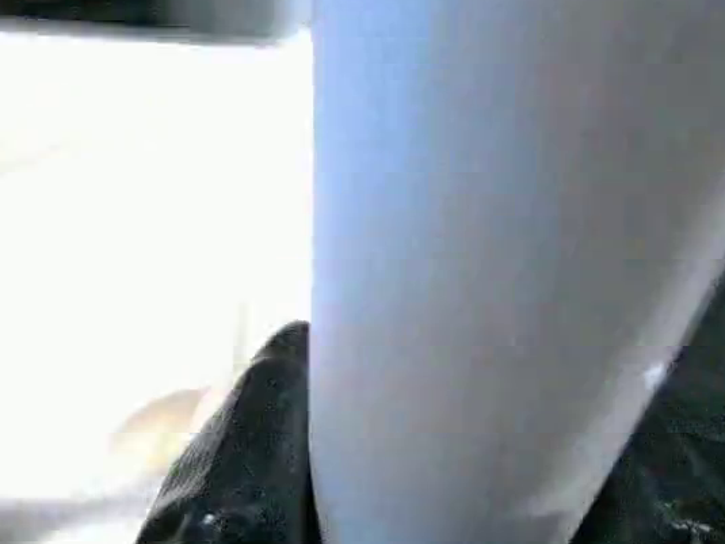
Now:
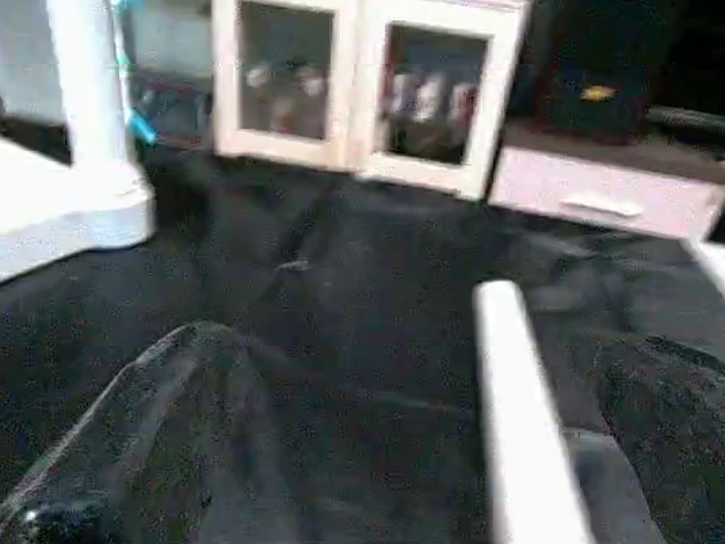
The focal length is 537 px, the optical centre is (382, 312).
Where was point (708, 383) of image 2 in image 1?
on the gripper
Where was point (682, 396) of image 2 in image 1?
on the gripper
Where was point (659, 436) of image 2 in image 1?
on the gripper
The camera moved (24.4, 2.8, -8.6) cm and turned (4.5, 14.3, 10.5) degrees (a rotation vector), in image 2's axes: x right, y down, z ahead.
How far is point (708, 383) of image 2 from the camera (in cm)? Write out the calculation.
Match in image 1: it moves with the camera, so can't triangulate
Depth by eye ≈ 8.3 cm
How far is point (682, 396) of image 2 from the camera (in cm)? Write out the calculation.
Match in image 1: it moves with the camera, so can't triangulate
Depth by eye ≈ 8.3 cm
